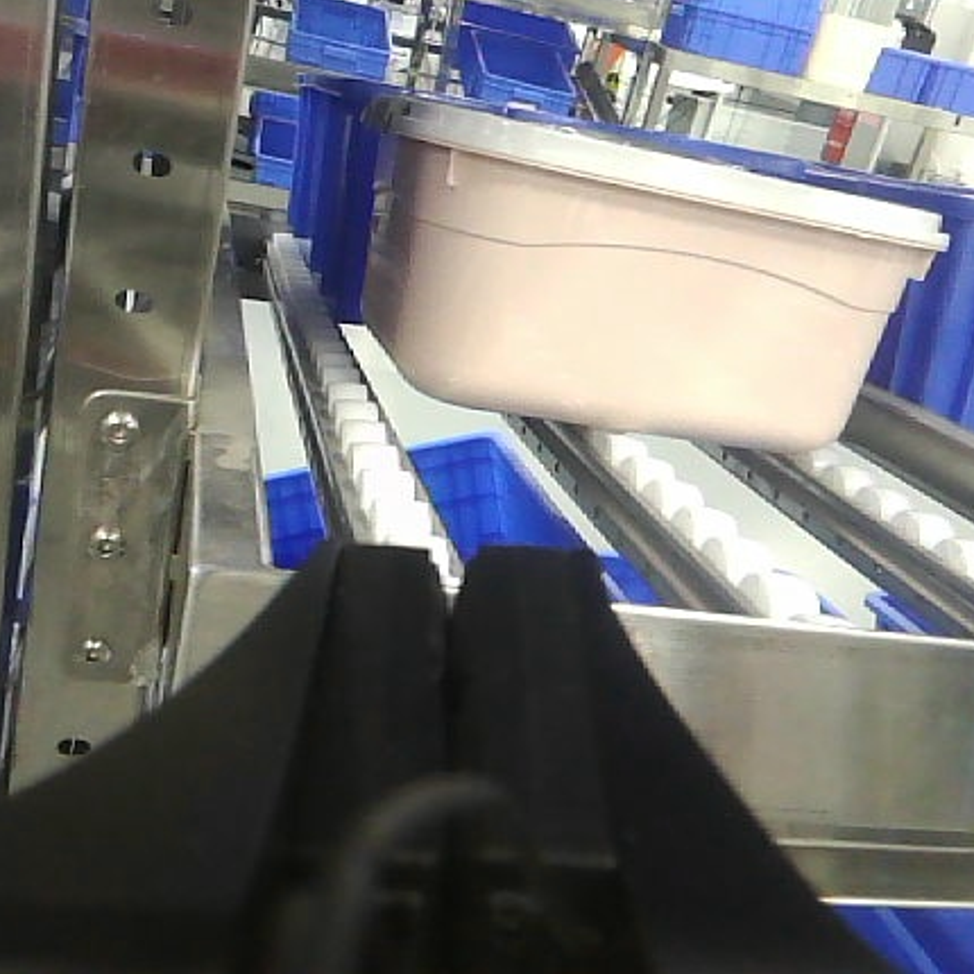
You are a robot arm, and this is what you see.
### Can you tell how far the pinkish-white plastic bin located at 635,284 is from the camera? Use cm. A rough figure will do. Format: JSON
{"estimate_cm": 59}

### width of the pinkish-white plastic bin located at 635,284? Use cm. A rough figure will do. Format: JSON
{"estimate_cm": 15}

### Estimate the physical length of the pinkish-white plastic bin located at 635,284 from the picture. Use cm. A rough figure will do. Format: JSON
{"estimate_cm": 29}

